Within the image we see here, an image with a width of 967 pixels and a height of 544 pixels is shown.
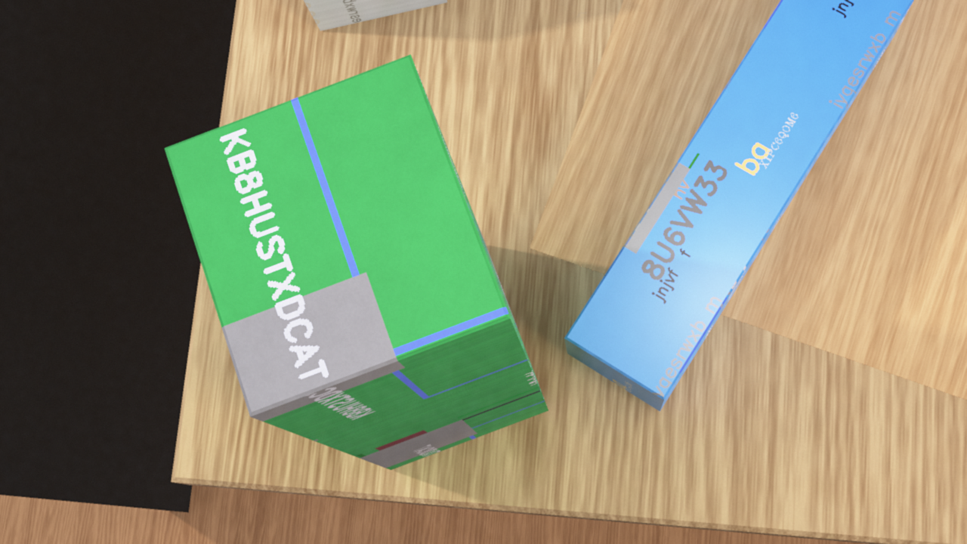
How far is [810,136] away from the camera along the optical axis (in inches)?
18.49

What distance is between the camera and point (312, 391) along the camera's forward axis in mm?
300

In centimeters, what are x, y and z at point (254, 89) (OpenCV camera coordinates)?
(-9.6, -7.7, 53.7)

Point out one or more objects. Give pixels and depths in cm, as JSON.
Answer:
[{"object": "box", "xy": [354, 273], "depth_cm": 30.5}]

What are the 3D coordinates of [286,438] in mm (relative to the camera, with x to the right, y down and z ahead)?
(-78, 66, 504)

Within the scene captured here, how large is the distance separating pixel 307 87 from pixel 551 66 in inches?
4.04

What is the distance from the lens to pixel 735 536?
1.171 m

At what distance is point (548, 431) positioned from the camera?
49.5cm

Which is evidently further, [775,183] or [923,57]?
[923,57]

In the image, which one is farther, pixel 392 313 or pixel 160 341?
pixel 160 341

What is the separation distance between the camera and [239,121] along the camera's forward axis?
1.038 feet

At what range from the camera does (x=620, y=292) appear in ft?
1.522

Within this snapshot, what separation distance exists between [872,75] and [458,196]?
0.882ft

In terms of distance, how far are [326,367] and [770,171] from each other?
22.8cm

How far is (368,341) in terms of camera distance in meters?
0.301

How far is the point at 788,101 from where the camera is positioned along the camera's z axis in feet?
1.553

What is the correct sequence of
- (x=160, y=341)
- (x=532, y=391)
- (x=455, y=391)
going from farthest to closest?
(x=160, y=341), (x=532, y=391), (x=455, y=391)

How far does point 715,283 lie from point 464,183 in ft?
0.380
